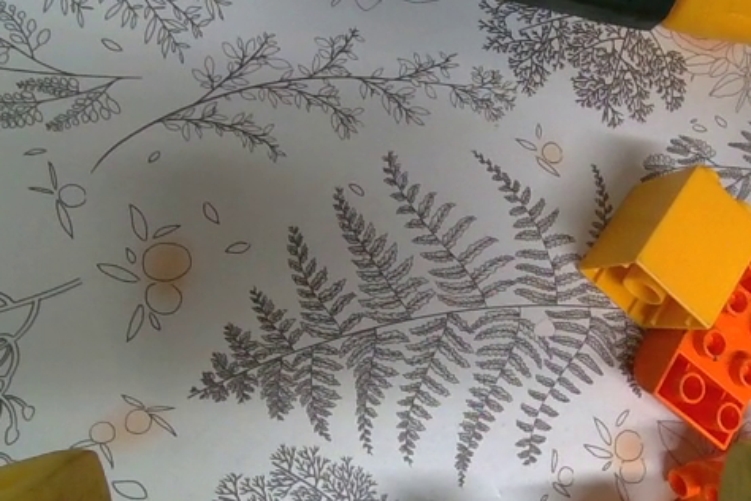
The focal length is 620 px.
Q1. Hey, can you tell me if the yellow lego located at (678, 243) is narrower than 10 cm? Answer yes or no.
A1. yes

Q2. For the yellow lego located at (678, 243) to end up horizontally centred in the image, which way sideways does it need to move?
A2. left

